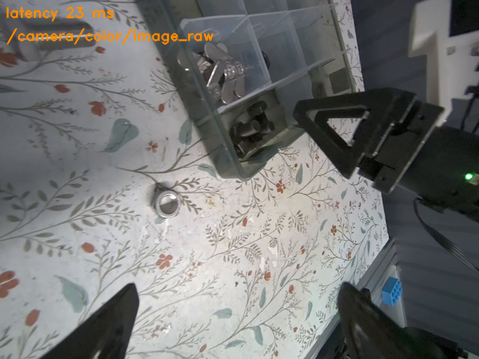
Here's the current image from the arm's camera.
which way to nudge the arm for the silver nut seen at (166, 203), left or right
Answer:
Left
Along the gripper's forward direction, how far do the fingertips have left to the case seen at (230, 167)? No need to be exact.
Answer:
About 122 millimeters
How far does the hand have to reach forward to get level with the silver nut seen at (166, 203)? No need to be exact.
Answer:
About 96 millimeters
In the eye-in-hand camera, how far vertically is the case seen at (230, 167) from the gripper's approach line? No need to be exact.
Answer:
Up by 8 millimeters
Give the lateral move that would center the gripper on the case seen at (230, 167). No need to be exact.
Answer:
Left by 5 millimeters
